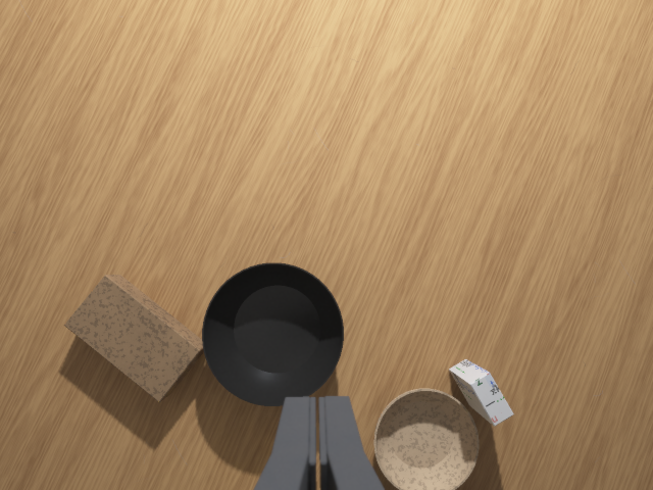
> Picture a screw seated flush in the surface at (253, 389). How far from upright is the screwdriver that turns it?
61°
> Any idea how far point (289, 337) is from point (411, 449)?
0.157 metres
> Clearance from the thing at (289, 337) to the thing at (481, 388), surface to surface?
0.108 metres
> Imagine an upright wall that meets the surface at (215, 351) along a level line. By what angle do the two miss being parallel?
27°
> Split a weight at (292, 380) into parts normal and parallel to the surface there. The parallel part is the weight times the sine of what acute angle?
49°
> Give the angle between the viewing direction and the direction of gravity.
5°
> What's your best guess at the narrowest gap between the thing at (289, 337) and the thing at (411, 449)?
0.061 metres
